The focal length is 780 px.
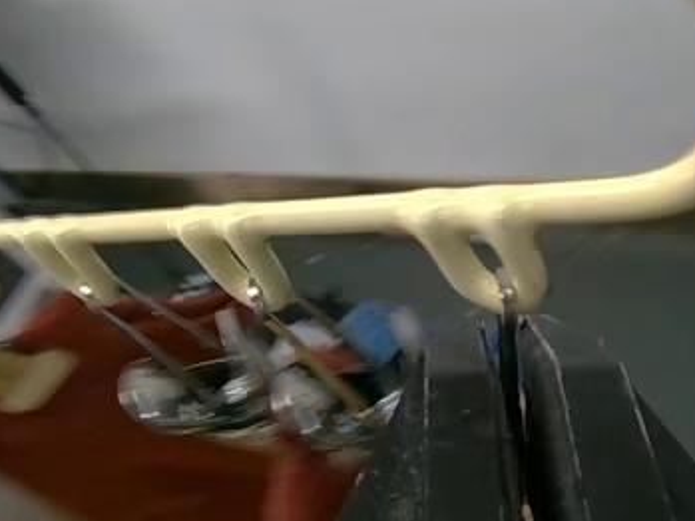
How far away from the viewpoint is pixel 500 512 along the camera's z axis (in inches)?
2.46

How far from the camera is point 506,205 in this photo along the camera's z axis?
0.319ft

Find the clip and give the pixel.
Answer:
(530,263)

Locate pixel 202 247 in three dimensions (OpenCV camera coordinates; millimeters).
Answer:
(-22, -2, 125)

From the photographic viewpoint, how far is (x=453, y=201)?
10.2cm

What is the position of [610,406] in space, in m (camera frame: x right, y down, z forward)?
(0.025, 0.014, 0.071)

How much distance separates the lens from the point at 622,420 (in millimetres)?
69

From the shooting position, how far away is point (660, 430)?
6.9 cm

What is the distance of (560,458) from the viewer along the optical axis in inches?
2.67

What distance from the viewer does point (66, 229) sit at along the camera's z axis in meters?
0.16

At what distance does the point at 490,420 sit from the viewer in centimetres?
7.1
